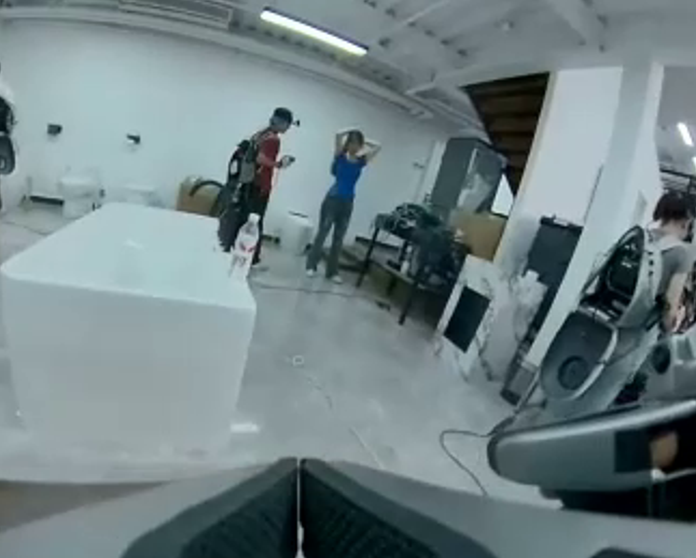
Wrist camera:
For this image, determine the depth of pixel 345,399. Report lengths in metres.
1.571
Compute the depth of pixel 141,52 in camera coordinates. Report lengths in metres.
3.192
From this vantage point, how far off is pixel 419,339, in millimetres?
2770
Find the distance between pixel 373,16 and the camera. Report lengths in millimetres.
2847
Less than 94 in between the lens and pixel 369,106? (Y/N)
N
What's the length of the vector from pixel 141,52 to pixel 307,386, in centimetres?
454.6
